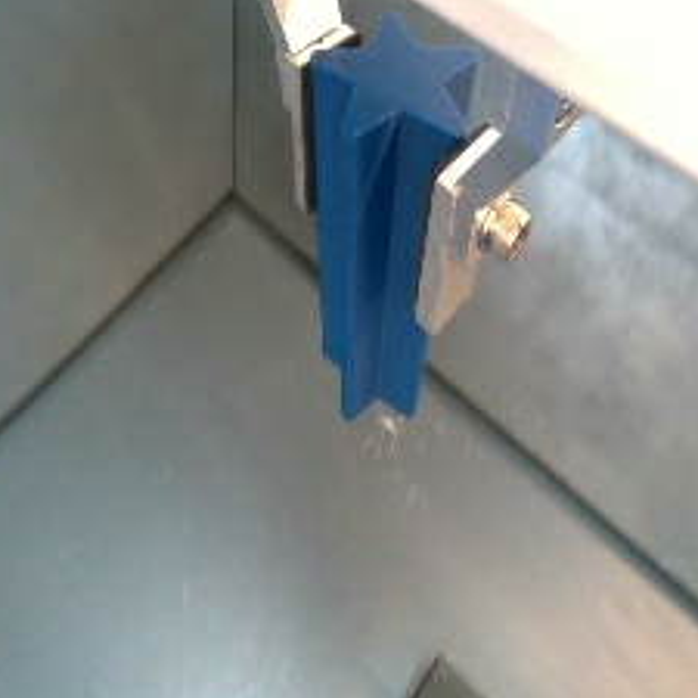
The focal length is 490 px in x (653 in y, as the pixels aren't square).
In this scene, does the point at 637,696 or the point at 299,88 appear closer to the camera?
the point at 299,88

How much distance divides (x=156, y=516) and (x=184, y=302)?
111 millimetres

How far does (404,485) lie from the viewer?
0.979 ft

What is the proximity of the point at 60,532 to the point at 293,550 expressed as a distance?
12.7 centimetres

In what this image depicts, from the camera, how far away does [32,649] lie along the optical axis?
9.47 inches

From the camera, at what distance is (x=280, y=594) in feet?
0.870

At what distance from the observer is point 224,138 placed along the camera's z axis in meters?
0.358

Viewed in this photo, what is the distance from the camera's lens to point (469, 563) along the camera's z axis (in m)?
0.284

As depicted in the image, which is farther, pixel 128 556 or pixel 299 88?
pixel 128 556

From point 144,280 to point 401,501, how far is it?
0.677ft

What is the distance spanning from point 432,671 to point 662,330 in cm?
19.2

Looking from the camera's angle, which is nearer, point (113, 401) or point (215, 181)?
point (113, 401)

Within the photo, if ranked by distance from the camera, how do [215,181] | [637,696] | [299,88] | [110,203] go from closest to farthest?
1. [299,88]
2. [637,696]
3. [110,203]
4. [215,181]

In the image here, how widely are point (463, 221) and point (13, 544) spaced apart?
0.273m

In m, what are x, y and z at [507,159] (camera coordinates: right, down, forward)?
(0.034, -0.030, 0.104)

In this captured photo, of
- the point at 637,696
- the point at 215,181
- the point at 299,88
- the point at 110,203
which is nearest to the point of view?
the point at 299,88

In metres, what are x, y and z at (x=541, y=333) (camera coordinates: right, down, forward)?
(0.118, -0.007, 0.298)

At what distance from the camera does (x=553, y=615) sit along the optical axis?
278 mm

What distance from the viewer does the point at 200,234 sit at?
1.172ft

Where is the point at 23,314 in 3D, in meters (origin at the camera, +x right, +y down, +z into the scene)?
(-0.190, -0.015, 0.280)

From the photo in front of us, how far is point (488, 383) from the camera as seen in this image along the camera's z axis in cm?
31.2

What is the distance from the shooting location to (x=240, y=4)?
1.152 ft

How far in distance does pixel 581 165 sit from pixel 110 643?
0.326 m
